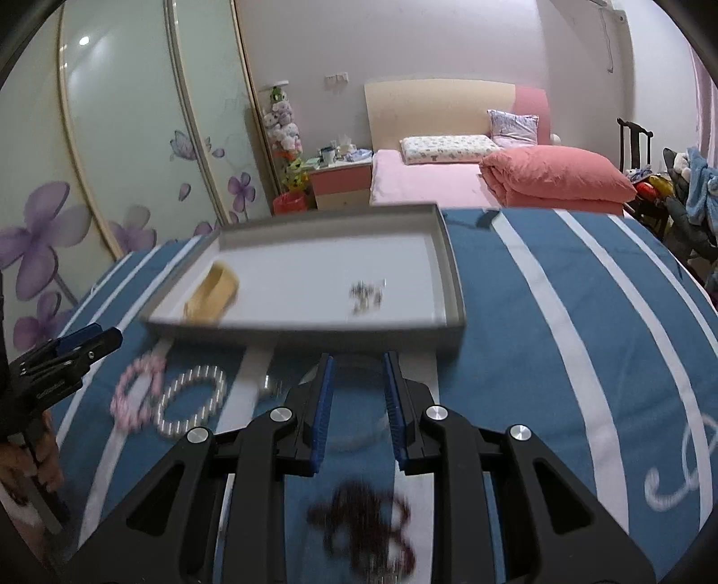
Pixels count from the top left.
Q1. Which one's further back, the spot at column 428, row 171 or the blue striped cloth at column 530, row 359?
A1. The spot at column 428, row 171 lies farther out.

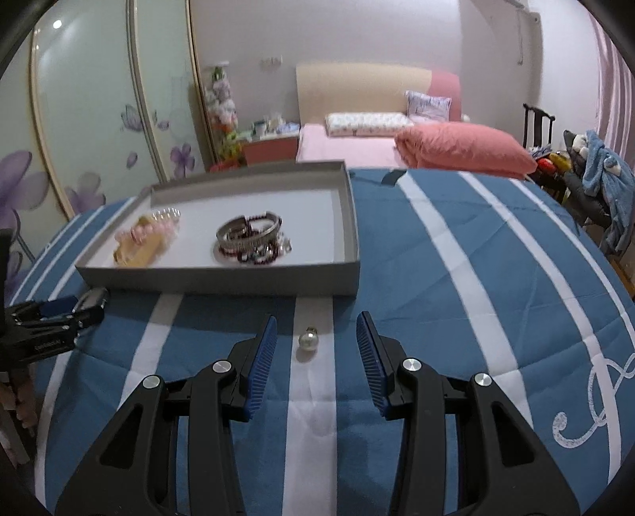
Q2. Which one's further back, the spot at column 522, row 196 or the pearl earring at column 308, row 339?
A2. The spot at column 522, row 196 lies farther out.

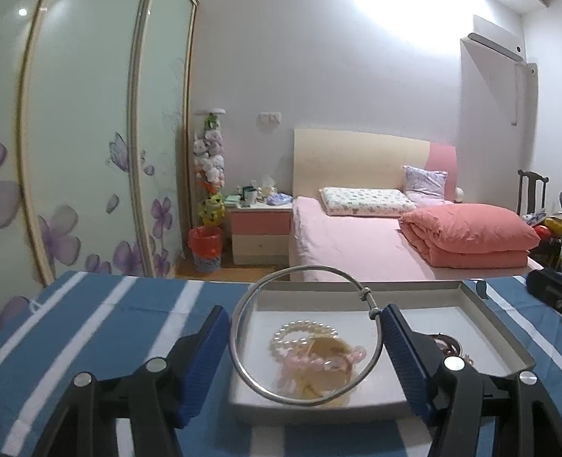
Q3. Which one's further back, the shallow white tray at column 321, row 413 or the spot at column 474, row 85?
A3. The spot at column 474, row 85 lies farther out.

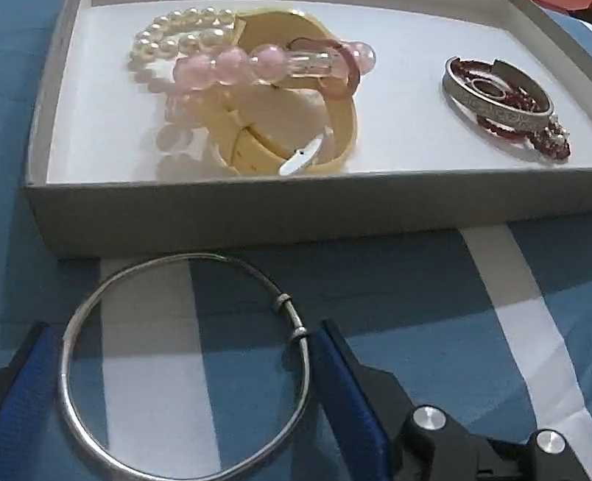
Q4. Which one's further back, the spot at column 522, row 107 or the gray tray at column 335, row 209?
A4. The spot at column 522, row 107 lies farther out.

